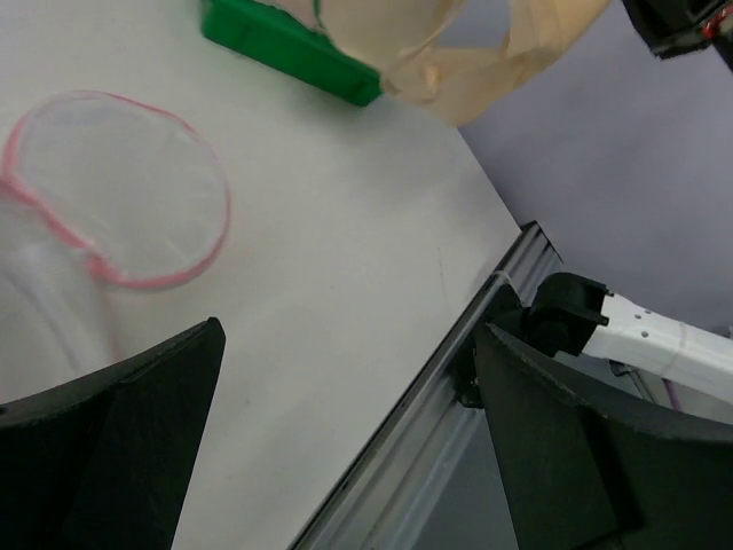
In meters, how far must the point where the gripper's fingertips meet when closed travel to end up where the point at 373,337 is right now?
0.336

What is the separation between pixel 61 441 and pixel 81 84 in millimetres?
397

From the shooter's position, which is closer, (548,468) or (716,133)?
(548,468)

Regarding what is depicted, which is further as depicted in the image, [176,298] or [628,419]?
[176,298]

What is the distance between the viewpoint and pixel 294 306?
1.417 ft

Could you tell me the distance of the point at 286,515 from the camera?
0.366 meters

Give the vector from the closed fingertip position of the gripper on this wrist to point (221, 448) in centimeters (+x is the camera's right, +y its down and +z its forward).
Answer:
(-10.7, 11.6, 20.1)

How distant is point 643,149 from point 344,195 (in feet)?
1.481

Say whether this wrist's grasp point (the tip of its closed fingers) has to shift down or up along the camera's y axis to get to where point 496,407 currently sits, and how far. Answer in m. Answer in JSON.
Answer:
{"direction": "down", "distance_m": 0.019}

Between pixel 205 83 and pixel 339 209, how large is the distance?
187mm

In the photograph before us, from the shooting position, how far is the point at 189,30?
453mm

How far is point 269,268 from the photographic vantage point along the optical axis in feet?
1.401

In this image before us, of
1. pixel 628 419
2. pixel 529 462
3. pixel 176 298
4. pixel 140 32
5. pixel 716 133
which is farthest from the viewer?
pixel 716 133

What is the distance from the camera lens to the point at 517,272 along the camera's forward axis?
703 mm

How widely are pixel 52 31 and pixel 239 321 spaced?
285mm

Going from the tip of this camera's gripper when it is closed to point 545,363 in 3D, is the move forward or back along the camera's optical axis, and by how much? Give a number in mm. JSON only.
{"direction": "back", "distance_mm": 43}

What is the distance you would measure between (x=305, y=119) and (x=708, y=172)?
552 mm

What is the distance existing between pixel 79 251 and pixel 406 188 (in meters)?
0.389

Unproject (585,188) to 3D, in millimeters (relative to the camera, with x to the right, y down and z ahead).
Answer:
(354, -143, 714)

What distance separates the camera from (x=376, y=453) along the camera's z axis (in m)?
0.436

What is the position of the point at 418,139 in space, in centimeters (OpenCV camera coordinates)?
(7.8, -20.1, 65.0)

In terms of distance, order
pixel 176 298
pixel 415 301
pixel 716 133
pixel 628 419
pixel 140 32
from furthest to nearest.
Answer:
1. pixel 716 133
2. pixel 415 301
3. pixel 140 32
4. pixel 176 298
5. pixel 628 419

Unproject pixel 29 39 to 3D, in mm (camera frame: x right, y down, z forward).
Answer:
(-267, -190, 353)

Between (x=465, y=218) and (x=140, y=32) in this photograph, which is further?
(x=465, y=218)

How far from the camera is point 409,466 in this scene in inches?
17.91

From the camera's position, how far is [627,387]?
2.667 ft

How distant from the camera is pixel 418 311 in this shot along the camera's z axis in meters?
0.539
